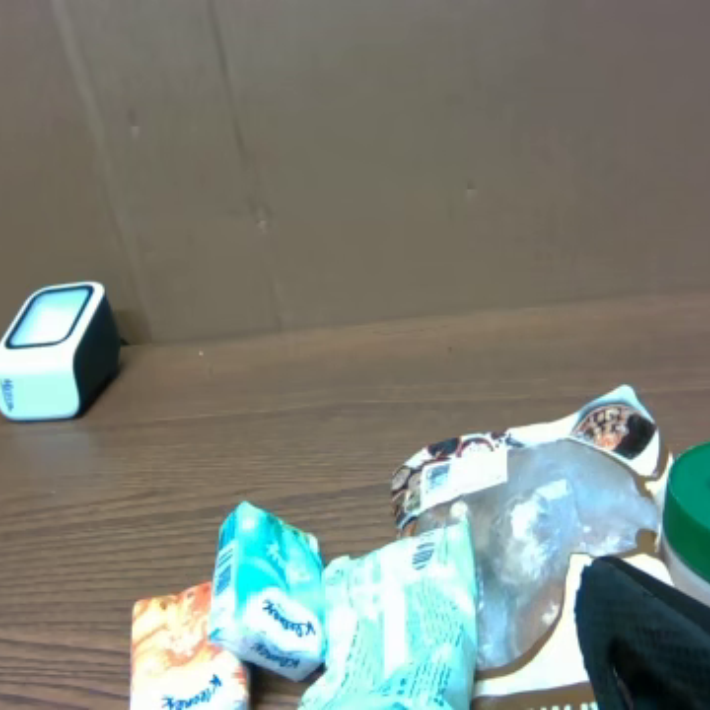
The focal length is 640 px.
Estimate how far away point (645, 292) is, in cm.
57.0
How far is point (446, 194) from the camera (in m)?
0.570
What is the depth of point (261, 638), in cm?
27.5
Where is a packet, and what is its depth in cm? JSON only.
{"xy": [267, 618], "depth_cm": 27.9}
